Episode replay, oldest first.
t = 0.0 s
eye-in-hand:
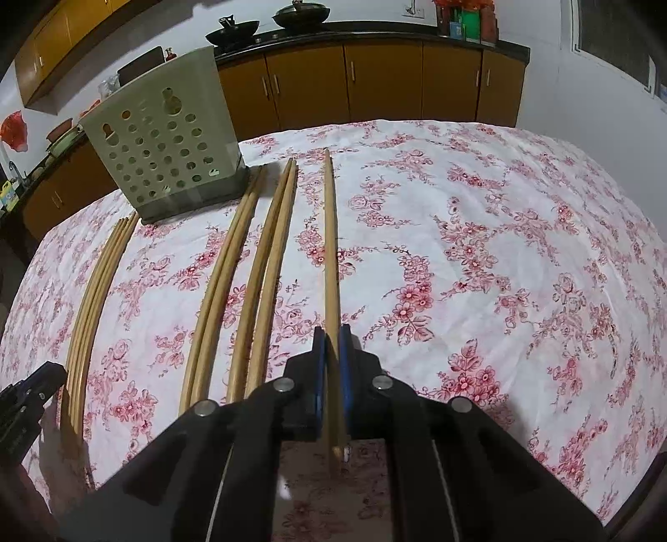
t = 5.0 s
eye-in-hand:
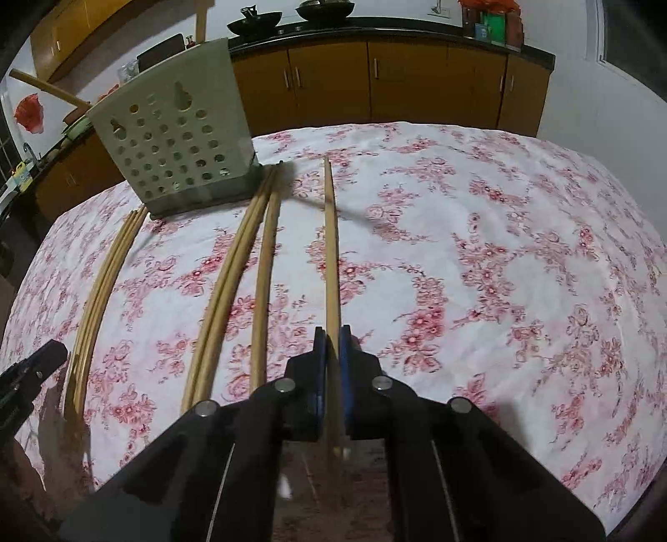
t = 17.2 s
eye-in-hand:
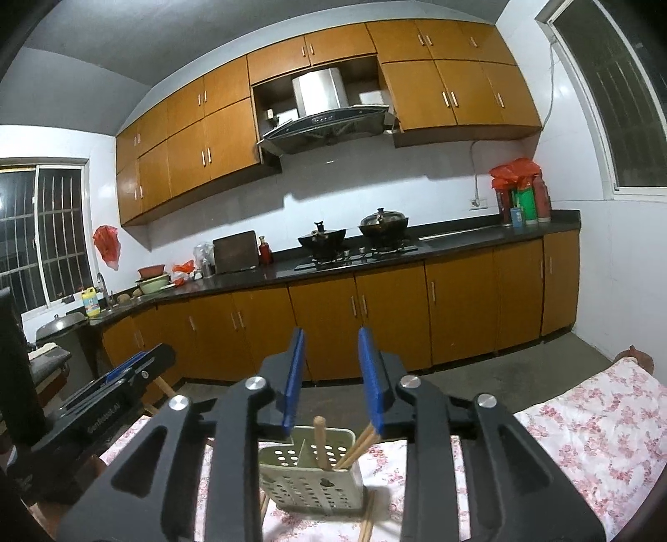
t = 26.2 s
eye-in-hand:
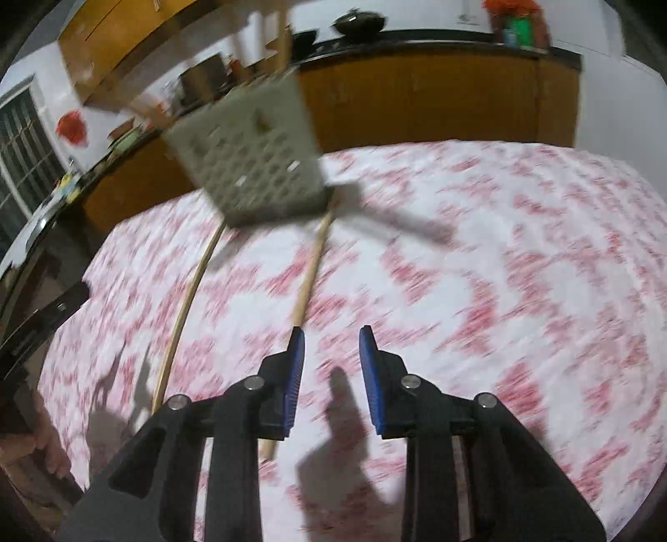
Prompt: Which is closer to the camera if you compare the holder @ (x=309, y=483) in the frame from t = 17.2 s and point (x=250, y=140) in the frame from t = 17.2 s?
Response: holder @ (x=309, y=483) in the frame from t = 17.2 s

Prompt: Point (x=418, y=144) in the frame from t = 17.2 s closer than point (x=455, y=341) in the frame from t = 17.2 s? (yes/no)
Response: No.

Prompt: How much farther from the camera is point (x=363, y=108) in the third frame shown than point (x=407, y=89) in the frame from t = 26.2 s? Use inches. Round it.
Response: 10

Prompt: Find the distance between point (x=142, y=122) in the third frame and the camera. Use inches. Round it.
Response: 62

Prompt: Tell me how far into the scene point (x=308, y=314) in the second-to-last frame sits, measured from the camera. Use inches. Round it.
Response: 57

